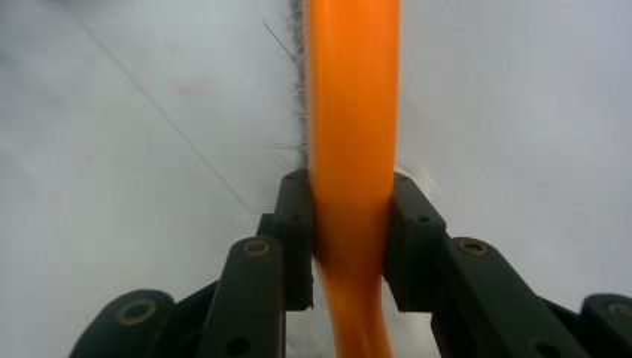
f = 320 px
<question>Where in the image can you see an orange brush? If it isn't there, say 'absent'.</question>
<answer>column 351, row 112</answer>
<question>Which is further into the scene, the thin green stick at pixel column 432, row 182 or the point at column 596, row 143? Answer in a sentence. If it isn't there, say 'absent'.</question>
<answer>absent</answer>
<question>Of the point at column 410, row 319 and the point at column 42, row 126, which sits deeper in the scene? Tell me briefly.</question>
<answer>Farther: the point at column 42, row 126</answer>
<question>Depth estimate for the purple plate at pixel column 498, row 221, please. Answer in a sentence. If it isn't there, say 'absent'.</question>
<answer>absent</answer>
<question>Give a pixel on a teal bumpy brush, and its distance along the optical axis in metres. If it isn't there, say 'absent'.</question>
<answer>absent</answer>
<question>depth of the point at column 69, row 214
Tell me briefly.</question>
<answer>Maybe 0.180 m.</answer>
